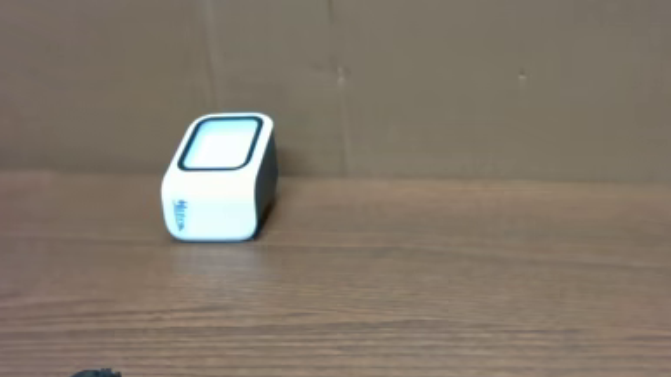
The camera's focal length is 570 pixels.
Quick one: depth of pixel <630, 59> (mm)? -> 519 millimetres
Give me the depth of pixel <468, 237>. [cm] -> 50.2 centimetres
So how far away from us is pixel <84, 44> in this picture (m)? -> 0.684 metres
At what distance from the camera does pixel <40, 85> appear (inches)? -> 28.6 inches
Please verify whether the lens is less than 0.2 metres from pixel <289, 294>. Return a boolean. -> false
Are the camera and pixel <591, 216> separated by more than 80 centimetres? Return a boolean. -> false
